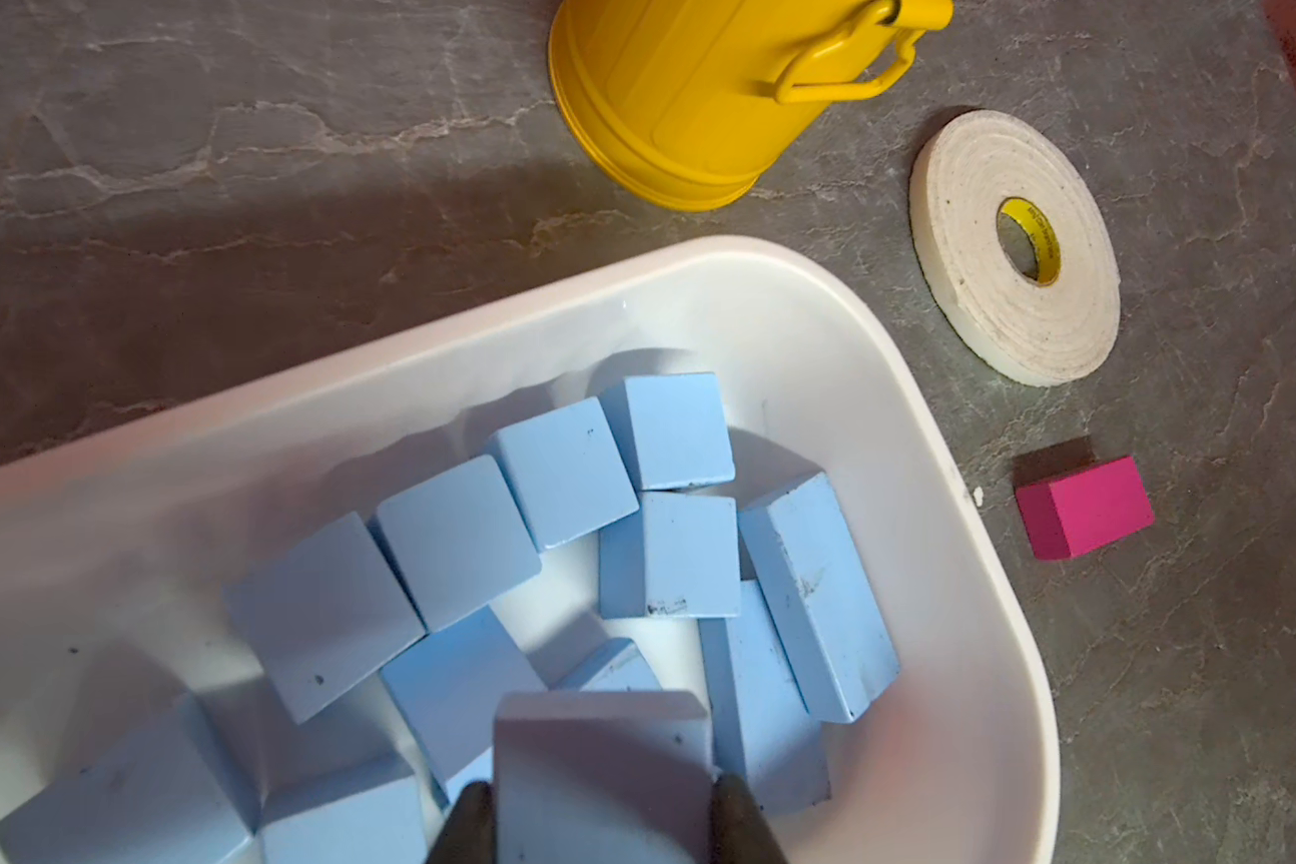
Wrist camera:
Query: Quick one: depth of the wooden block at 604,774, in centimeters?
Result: 8.3
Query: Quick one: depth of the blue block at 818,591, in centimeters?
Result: 18.6
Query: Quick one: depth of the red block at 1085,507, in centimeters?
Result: 27.0
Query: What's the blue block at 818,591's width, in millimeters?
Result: 30
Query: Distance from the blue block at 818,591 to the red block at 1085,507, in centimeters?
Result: 15.9
